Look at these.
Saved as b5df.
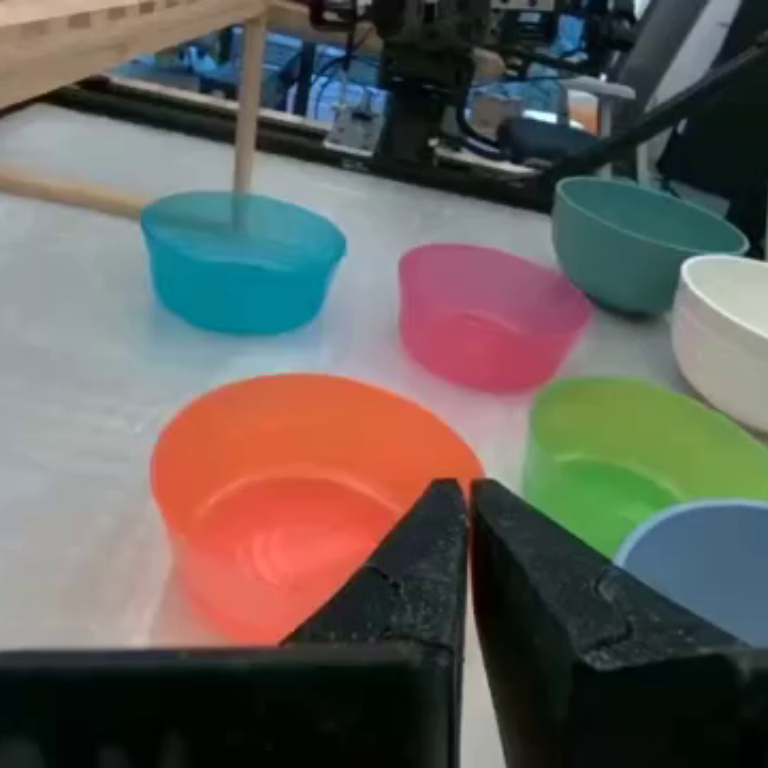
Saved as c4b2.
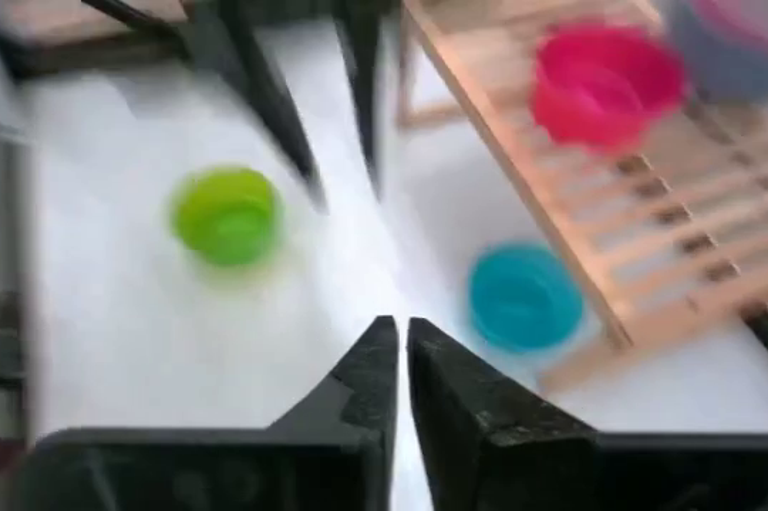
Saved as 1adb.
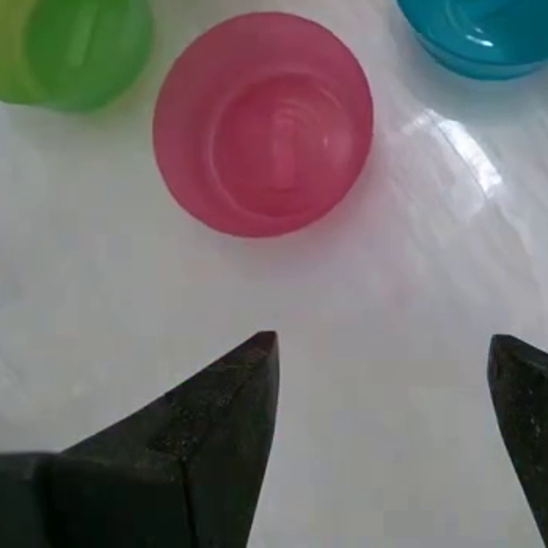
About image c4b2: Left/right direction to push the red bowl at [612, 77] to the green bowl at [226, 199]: left.
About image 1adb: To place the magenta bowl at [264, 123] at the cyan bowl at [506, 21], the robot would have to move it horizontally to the right in the image.
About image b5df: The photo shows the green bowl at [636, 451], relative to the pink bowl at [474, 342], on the right.
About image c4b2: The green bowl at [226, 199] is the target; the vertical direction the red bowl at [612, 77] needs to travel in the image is down.
